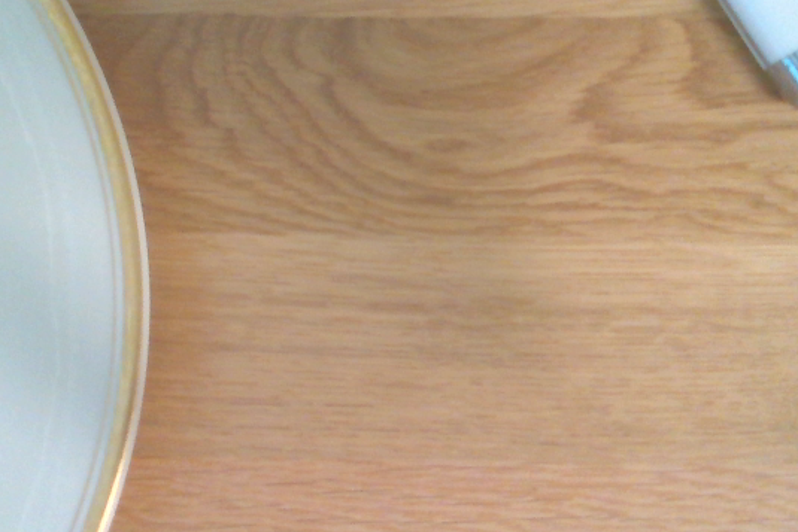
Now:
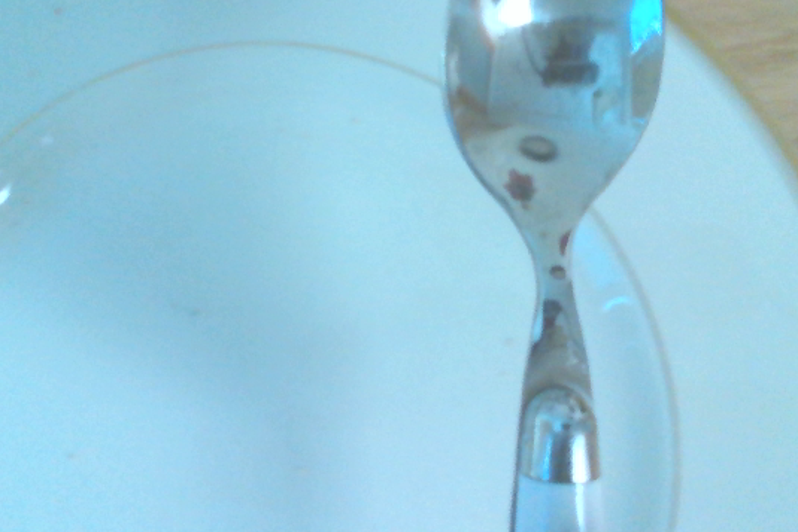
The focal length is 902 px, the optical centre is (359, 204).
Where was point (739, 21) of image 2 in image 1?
out of view
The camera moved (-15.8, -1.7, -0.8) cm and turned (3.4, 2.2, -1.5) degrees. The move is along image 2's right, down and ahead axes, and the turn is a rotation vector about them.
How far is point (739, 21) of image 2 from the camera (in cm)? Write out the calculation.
Same point in image 1: out of view, so can't triangulate
Estimated depth: about 22.6 cm
